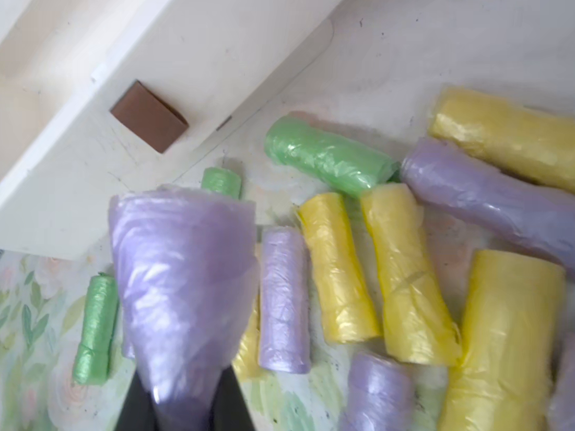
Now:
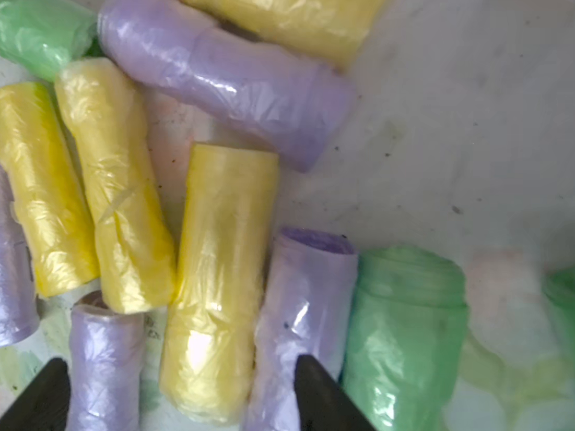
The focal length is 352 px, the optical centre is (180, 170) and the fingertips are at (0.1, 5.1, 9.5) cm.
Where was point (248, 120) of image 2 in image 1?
[534, 238]
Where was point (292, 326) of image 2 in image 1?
out of view
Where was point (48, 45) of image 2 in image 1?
[361, 172]
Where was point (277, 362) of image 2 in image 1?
out of view
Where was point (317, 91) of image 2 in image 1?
out of view
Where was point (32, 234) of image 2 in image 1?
[327, 293]
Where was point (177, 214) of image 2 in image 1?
[456, 302]
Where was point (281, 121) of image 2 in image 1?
[568, 242]
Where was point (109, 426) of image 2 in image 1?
out of view
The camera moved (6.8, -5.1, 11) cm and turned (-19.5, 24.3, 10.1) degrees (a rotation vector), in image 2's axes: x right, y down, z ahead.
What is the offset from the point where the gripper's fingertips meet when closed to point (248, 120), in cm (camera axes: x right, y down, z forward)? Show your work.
Same point in image 1: (534, 238)
Lens distortion: small
Corrected for the turn = (534, 238) rotated by (19.5, -24.3, -10.1) degrees = (313, 77)
Shift in x = 313 - 248 = 65 px
Pixels from centre = 313 - 180 = 133 px
Depth = (focal length · move right - pixels from centre · move ahead) / shift = (352 · 6.8 - 133 · 11) / 65 = (2393.6 - 1463) / 65 = 930.6 / 65 = 14.3 cm
Right of the camera = (x - centre x) · depth / focal length = (248 - 180) · 14.3 / 352 = 2.8 cm
Down from the camera = (y - centre y) · depth / focal length = (120 - 170) · 14.3 / 352 = -2.0 cm
From the fingertips = (right, down, depth) - fingertips = (2.8, -2.0, 14.3) - (0.1, 5.1, 9.5) = (2.7, -7.1, 4.8) cm
Between the fingers? no
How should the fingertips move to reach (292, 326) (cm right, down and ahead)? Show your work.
Same point in image 1: out of view, so can't triangulate
Estimated depth ≈ 13.2 cm
Right of the camera ≈ 4.2 cm
Down from the camera ≈ 5.4 cm
From the fingertips = (right, down, depth) - fingertips = (4.2, 5.4, 13.2) - (0.1, 5.1, 9.5) = (4.1, 0.3, 3.7) cm
Between the fingers? no
